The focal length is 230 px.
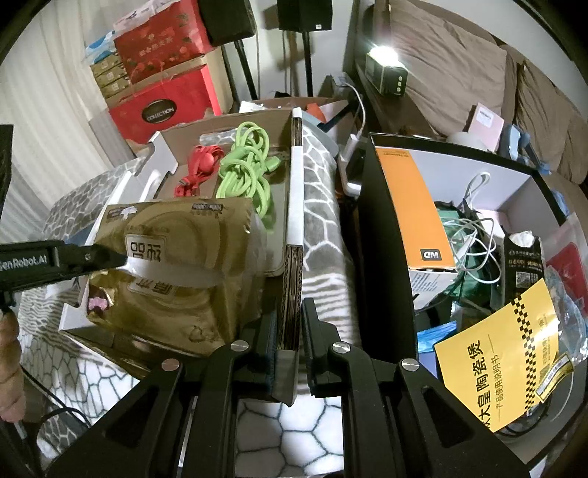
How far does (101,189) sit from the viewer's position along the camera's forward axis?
0.28m

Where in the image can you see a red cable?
[200, 166]

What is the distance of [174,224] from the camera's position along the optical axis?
0.12 m

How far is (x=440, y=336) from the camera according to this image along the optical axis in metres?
0.14

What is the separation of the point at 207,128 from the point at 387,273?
241 millimetres

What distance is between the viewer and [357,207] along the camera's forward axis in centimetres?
29.8

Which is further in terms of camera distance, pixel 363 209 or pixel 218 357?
pixel 363 209

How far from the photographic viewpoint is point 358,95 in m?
0.42

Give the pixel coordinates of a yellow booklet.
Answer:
(507,353)

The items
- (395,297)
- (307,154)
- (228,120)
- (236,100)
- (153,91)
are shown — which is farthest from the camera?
(236,100)

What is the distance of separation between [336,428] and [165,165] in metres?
0.32

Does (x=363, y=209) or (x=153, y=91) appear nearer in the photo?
(x=363, y=209)

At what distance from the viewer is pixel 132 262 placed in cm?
12.2

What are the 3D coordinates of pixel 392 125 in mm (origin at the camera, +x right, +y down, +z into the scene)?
(184, -212, 330)

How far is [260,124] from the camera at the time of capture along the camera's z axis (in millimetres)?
225

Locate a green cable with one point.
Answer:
[246,173]

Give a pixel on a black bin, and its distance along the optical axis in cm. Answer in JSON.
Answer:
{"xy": [382, 239], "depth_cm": 16.5}

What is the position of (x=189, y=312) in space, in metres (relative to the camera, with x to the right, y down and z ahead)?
(-0.051, 0.035, 0.106)

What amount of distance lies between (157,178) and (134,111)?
1.588 ft

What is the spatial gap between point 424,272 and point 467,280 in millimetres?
101

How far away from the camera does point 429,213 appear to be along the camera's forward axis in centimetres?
14.3
